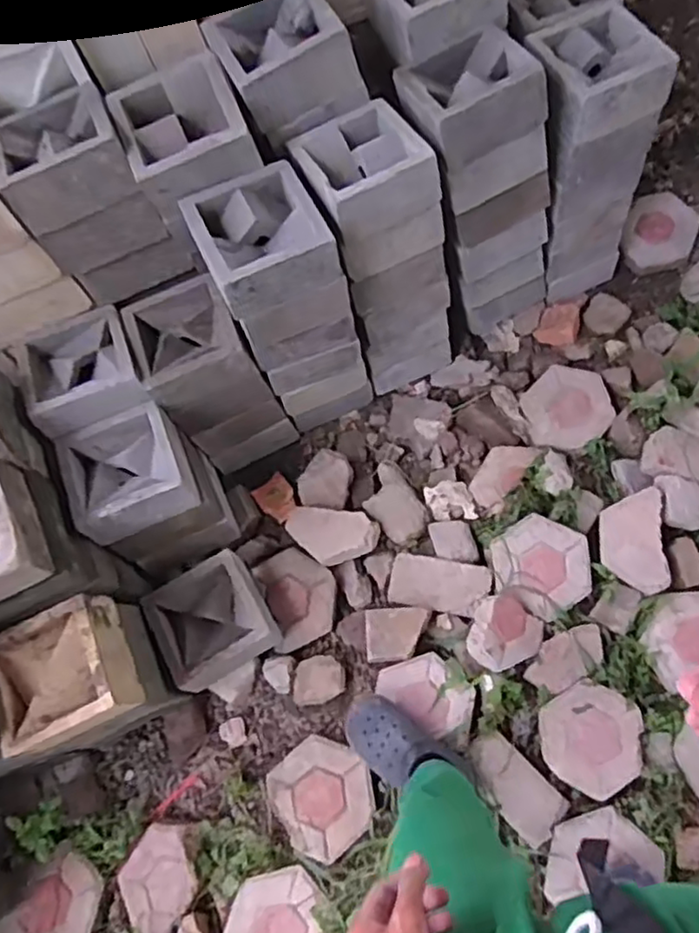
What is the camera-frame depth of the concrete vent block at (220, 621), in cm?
136.4
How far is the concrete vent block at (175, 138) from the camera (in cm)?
112.6
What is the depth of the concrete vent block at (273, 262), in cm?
115.8
